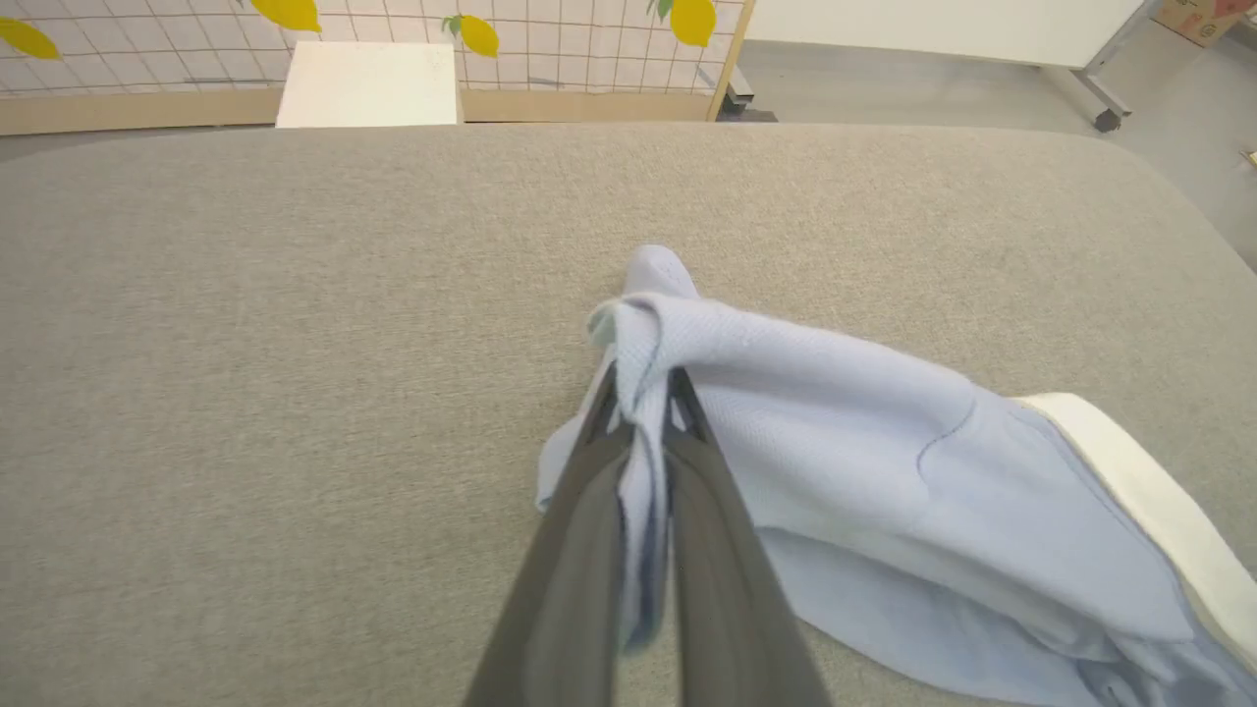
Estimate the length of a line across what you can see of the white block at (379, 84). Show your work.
Physical span: about 22.6 cm
Edges: (285, 84), (457, 84)
Span in pixels = 457 - 285 = 172 px
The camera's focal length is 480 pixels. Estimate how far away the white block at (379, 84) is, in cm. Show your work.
Depth = focal length * physical span / span in pixels = 480 * 22.6 / 172 = 63.1 cm
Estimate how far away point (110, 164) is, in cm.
27.1
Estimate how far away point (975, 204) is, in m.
0.370
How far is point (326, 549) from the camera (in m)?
0.185
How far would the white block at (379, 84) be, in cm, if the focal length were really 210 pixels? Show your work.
Depth = focal length * physical span / span in pixels = 210 * 22.6 / 172 = 27.6 cm
